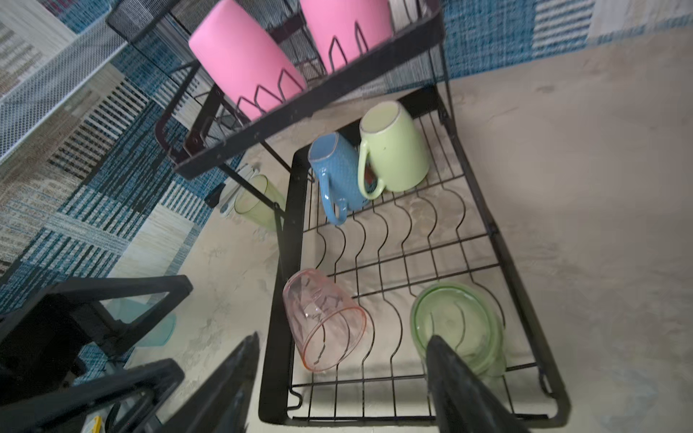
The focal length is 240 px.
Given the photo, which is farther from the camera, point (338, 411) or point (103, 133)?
point (103, 133)

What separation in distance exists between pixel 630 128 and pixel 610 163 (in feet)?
0.173

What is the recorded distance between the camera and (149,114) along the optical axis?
63.6 centimetres

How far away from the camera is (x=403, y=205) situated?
380 millimetres

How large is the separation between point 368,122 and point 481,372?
0.906 ft

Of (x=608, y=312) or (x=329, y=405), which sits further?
(x=329, y=405)

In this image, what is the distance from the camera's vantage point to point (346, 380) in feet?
1.013

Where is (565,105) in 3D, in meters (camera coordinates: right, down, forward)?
(0.317, -0.145, 0.345)

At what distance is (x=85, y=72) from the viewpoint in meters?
0.508

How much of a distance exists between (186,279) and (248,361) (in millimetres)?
158

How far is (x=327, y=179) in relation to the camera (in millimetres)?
349

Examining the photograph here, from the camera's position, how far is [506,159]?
34.7 centimetres

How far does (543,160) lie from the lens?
32.2cm

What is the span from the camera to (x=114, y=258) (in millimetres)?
598

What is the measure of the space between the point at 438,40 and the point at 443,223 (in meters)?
0.225

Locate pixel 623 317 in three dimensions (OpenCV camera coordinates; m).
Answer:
(0.258, 0.088, 0.223)

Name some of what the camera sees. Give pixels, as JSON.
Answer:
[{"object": "clear-pink tumbler", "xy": [322, 319]}]

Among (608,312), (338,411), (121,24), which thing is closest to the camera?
(608,312)
